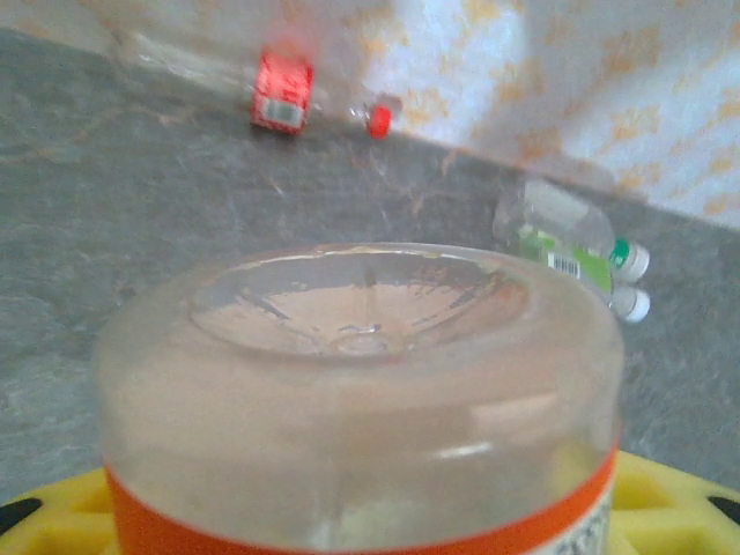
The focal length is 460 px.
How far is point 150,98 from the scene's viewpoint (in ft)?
1.320

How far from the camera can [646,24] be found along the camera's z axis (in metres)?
0.371

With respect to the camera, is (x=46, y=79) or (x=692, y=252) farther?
(x=692, y=252)

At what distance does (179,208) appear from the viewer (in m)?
0.372

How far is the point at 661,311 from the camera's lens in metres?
0.514

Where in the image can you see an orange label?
(359, 548)

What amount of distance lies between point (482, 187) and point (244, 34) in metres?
0.280

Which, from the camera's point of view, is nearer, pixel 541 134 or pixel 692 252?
pixel 541 134

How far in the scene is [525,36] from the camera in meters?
0.386

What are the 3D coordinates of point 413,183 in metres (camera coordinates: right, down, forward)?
(0.050, -0.097, 0.465)

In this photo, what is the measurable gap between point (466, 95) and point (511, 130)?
0.071 meters

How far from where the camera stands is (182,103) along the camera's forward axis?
0.412 meters

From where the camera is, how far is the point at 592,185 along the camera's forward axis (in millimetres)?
556

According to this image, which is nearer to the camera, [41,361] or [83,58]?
[41,361]

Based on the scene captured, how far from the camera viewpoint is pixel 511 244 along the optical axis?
42.7cm

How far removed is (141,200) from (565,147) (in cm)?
43.4

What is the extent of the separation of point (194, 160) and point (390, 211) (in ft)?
0.600

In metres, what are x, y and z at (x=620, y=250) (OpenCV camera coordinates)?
(0.261, -0.029, 0.461)
